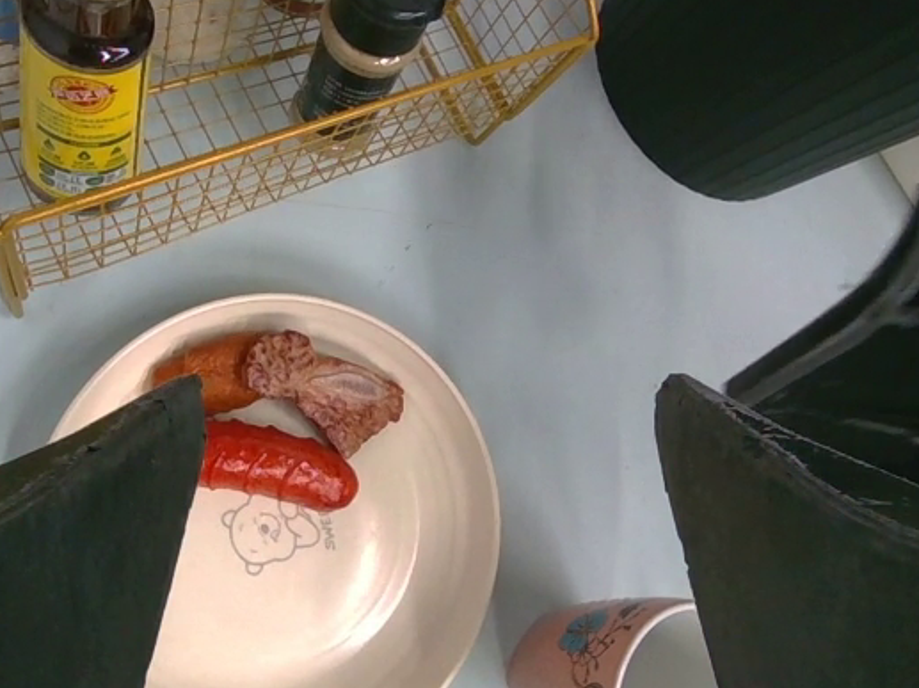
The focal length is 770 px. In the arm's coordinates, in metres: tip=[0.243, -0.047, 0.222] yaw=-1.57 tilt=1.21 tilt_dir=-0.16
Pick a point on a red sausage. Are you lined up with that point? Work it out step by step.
Red sausage: pixel (262, 461)
Going straight down, the gripper lands at: (258, 473)
Error right in the image ≈ 0.001 m
Error up in the image ≈ 0.006 m
Image right, in the arm's axes = (cos(yaw), sin(yaw)) = (cos(-1.57), sin(-1.57)) = (0.001, -1.000)
Image up, in the arm's axes = (-sin(yaw), cos(yaw)) = (1.000, 0.001)
Move = error right · image right + error up · image up = 0.001 · (0.001, -1.000) + 0.006 · (1.000, 0.001) = (0.006, -0.001) m
Target = tip + move = (0.243, -0.047) + (0.006, -0.001) = (0.249, -0.048) m
Distance to move = √(0.006² + (-0.001)²) = 0.006 m
Lined up (within 0.02 m)? 0.006 < 0.02, so yes
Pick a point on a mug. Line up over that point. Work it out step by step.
Mug: pixel (612, 656)
Going straight down, the gripper lands at: (258, 473)
Error right in the image ≈ 0.124 m
Error up in the image ≈ -0.069 m
Image right, in the arm's axes = (cos(yaw), sin(yaw)) = (cos(-1.57), sin(-1.57)) = (0.001, -1.000)
Image up, in the arm's axes = (-sin(yaw), cos(yaw)) = (1.000, 0.001)
Move = error right · image right + error up · image up = 0.124 · (0.001, -1.000) + (-0.069) · (1.000, 0.001) = (-0.069, -0.124) m
Target = tip + move = (0.243, -0.047) + (-0.069, -0.124) = (0.174, -0.171) m
Distance to move = √((-0.069)² + (-0.124)²) = 0.142 m
Lined up to begin with (within 0.02 m)? 0.142 ≥ 0.02, so no
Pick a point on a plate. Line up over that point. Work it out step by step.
Plate: pixel (329, 603)
Going straight down, the gripper lands at: (258, 473)
Error right in the image ≈ 0.040 m
Error up in the image ≈ -0.053 m
Image right, in the arm's axes = (cos(yaw), sin(yaw)) = (cos(-1.57), sin(-1.57)) = (0.001, -1.000)
Image up, in the arm's axes = (-sin(yaw), cos(yaw)) = (1.000, 0.001)
Move = error right · image right + error up · image up = 0.040 · (0.001, -1.000) + (-0.053) · (1.000, 0.001) = (-0.053, -0.040) m
Target = tip + move = (0.243, -0.047) + (-0.053, -0.040) = (0.190, -0.087) m
Distance to move = √((-0.053)² + (-0.040)²) = 0.066 m
Lined up to begin with (within 0.02 m)? 0.066 ≥ 0.02, so no
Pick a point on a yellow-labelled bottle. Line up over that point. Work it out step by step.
Yellow-labelled bottle: pixel (84, 4)
Going straight down, the gripper lands at: (258, 473)
Error right in the image ≈ -0.077 m
Error up in the image ≈ 0.110 m
Image right, in the arm's axes = (cos(yaw), sin(yaw)) = (cos(-1.57), sin(-1.57)) = (0.001, -1.000)
Image up, in the arm's axes = (-sin(yaw), cos(yaw)) = (1.000, 0.001)
Move = error right · image right + error up · image up = -0.077 · (0.001, -1.000) + 0.110 · (1.000, 0.001) = (0.110, 0.077) m
Target = tip + move = (0.243, -0.047) + (0.110, 0.077) = (0.353, 0.030) m
Distance to move = √(0.110² + 0.077²) = 0.134 m
Lined up to begin with (within 0.02 m)? 0.134 ≥ 0.02, so no
